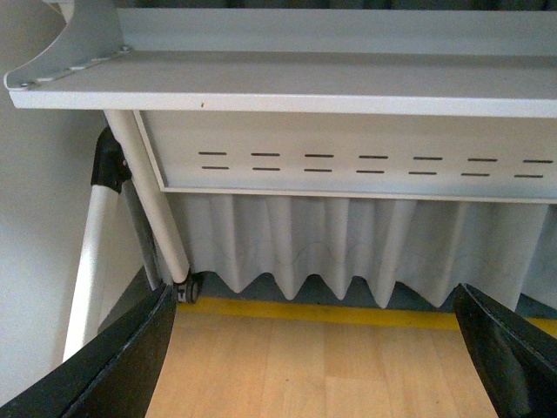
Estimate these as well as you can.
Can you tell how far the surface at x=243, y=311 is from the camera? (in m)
0.775
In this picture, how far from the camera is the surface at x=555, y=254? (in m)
0.684
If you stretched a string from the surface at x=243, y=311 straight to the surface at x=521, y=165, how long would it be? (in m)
0.612
